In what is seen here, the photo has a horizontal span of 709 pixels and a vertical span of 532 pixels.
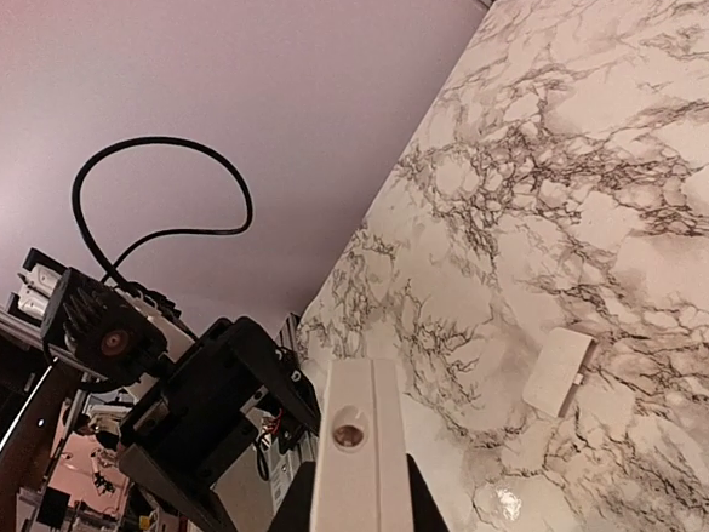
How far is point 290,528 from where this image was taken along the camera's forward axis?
68mm

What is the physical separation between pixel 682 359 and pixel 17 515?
3989mm

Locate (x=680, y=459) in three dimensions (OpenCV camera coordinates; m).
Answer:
(0.163, 0.096, 0.148)

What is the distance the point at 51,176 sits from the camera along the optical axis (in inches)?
23.71

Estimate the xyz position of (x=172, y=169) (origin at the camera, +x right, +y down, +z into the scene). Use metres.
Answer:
(-0.309, -0.165, 0.654)

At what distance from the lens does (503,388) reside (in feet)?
0.92

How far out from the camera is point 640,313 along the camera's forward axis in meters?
0.21

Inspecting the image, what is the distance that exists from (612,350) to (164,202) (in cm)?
68.4

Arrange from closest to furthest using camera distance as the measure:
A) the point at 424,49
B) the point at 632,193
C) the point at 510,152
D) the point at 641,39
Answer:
the point at 632,193
the point at 641,39
the point at 510,152
the point at 424,49

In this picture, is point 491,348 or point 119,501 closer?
point 491,348

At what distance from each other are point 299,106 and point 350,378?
0.66m

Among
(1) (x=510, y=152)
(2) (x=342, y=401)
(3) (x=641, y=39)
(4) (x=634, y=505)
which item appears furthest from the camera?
(1) (x=510, y=152)

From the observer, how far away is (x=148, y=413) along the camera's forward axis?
207 mm

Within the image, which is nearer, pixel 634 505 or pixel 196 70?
pixel 634 505

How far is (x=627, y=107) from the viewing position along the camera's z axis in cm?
27.5

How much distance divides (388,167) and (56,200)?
0.62m

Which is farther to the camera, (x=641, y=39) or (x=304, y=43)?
(x=304, y=43)

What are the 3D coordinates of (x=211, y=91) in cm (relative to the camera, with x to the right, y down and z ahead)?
(-23.7, -29.1, 62.7)

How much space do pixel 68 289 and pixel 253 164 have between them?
556 mm

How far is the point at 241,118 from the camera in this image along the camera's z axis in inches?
25.75

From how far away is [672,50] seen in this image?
0.24m

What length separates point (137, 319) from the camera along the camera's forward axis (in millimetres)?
180

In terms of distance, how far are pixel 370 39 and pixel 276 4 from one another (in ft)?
0.57
